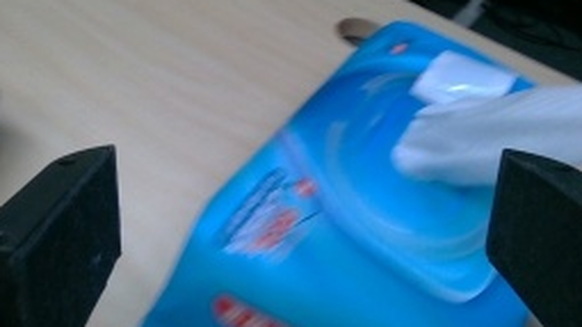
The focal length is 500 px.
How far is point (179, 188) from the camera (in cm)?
26.2
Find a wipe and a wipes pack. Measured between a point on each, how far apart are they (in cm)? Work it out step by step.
Wipe: at (580, 124), depth: about 16.6 cm
Wipes pack: at (338, 305), depth: about 16.1 cm
Offset in the image plane: about 10.1 cm
Depth offset = 16.6 - 16.1 = 0.5 cm
Total distance = sqrt(offset in the image plane^2 + depth offset^2) = sqrt(10.1^2 + 0.5^2) = 10.1 cm
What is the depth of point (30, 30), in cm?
33.2
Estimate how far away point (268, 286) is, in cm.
16.4
